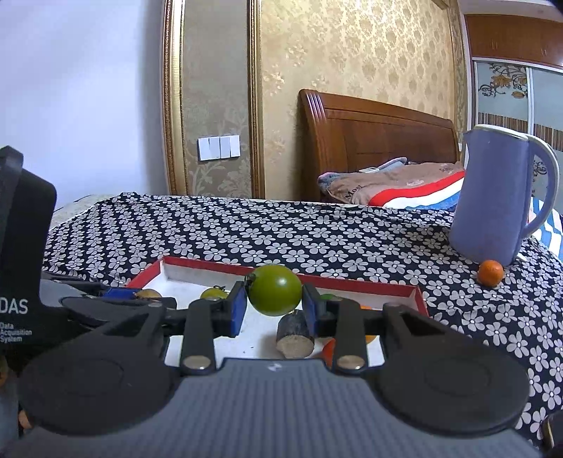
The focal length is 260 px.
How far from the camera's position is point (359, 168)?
1.33 metres

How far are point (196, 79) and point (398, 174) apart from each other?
105.9cm

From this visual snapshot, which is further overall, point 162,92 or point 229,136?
point 229,136

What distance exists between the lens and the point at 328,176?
3.811ft

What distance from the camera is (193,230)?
49.3 centimetres

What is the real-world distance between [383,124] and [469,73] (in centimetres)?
224.6

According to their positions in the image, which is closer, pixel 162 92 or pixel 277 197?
pixel 162 92

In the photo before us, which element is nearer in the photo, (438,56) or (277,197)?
(277,197)

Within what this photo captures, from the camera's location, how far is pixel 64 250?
400 millimetres

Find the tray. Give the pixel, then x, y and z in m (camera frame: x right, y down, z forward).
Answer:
(352, 282), at (0.085, 0.064, 0.271)

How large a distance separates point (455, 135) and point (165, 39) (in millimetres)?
2494

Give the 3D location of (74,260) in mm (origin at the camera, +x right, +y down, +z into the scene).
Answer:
(-361, 68, 372)

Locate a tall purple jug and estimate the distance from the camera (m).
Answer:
(493, 197), 0.318 m

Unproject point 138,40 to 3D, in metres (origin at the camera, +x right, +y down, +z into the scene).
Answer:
(-0.544, -0.735, 0.762)

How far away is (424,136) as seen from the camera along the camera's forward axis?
1.65 meters

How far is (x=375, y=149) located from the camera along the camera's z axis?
137.7 cm

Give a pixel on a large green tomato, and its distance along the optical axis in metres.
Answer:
(275, 295), 0.133 metres

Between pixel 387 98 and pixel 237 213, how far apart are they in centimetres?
147.9

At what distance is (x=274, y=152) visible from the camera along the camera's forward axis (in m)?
1.20

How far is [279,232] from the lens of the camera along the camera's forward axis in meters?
0.47

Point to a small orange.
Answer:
[490,272]
